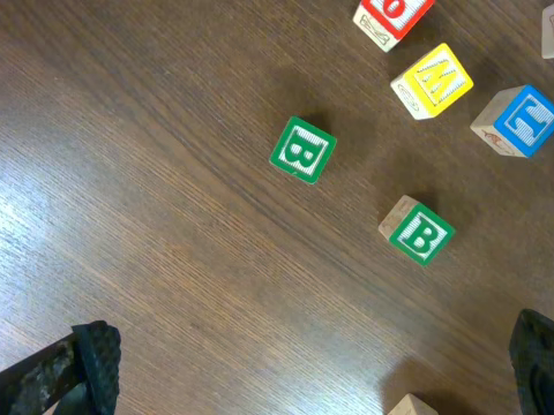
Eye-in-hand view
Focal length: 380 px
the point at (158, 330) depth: 28 cm
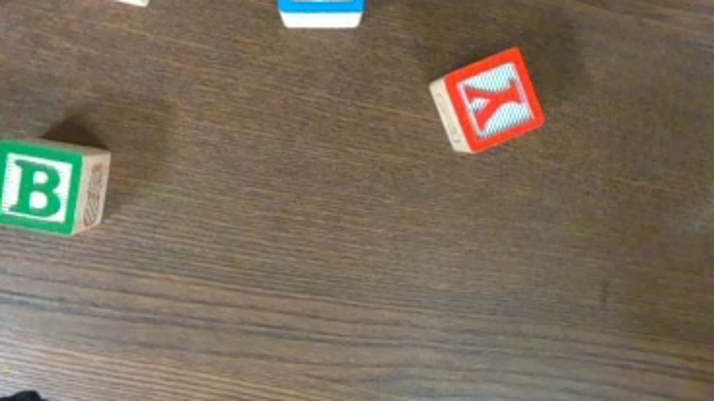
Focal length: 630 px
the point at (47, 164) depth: 22 cm
